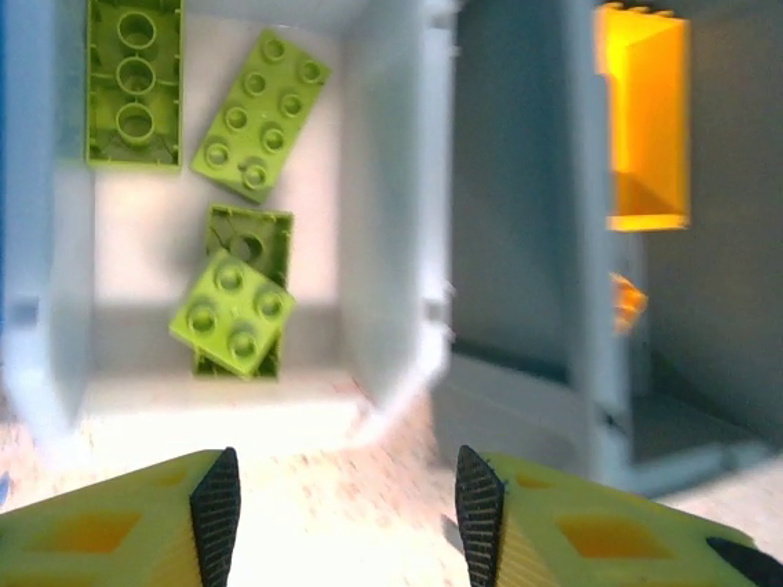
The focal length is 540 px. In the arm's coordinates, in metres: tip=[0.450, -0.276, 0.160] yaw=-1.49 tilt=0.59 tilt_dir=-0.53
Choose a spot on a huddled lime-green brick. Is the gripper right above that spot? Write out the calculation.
Huddled lime-green brick: pixel (251, 137)
Where the gripper would land: (244, 378)
Error right in the picture ≈ 0.005 m
Error up in the picture ≈ 0.091 m
Picture right, in the arm's axes = (cos(yaw), sin(yaw)) = (cos(-1.49), sin(-1.49)) = (0.081, -0.997)
Picture up, in the arm's axes = (-sin(yaw), cos(yaw)) = (0.997, 0.081)
Move = error right * picture right + error up * picture up = 0.005 * (0.081, -0.997) + 0.091 * (0.997, 0.081) = (0.091, 0.002) m
New position = tip + move = (0.450, -0.276) + (0.091, 0.002) = (0.541, -0.274) m
Distance to move = sqrt(0.091^2 + 0.002^2) = 0.091 m
Lined up (within 0.02 m)? 0.091 >= 0.02, so no
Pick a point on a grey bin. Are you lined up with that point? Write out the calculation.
Grey bin: pixel (655, 412)
Where the gripper would land: (244, 378)
Error right in the picture ≈ 0.207 m
Error up in the picture ≈ -0.031 m
Picture right, in the arm's axes = (cos(yaw), sin(yaw)) = (cos(-1.49), sin(-1.49)) = (0.081, -0.997)
Picture up, in the arm's axes = (-sin(yaw), cos(yaw)) = (0.997, 0.081)
Move = error right * picture right + error up * picture up = 0.207 * (0.081, -0.997) + (-0.031) * (0.997, 0.081) = (-0.014, -0.209) m
New position = tip + move = (0.450, -0.276) + (-0.014, -0.209) = (0.436, -0.485) m
Distance to move = sqrt((-0.014)^2 + (-0.209)^2) = 0.209 m
Lined up (within 0.02 m)? 0.209 >= 0.02, so no
